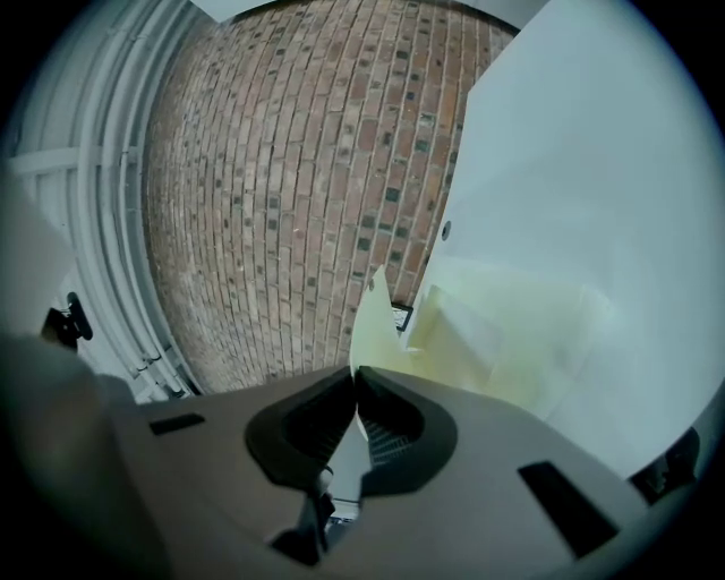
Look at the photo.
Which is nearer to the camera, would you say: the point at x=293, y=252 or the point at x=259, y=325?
The point at x=293, y=252.
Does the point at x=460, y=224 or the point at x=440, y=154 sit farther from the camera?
The point at x=440, y=154.
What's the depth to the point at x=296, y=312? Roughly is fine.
73 cm.
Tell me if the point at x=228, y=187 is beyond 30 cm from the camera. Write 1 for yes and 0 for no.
1
